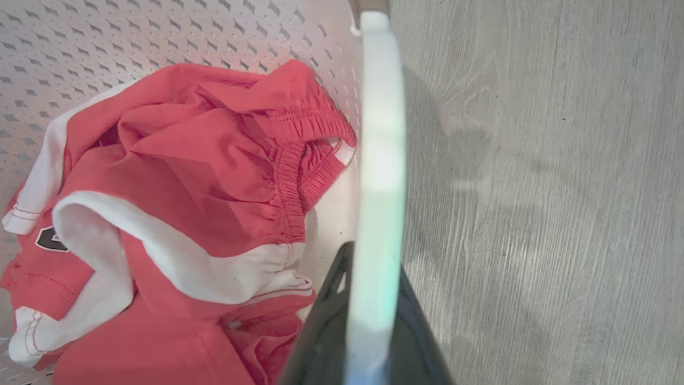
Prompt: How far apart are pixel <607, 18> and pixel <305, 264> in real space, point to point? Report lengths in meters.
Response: 0.397 m

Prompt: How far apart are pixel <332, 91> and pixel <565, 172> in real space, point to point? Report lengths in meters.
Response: 0.286 m

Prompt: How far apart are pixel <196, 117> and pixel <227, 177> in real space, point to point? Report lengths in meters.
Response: 0.037 m

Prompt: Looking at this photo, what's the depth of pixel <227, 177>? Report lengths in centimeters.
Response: I'd estimate 17.5 cm.

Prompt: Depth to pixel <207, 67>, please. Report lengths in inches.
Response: 7.4 in, roughly.

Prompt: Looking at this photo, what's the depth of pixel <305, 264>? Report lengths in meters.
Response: Approximately 0.204 m.

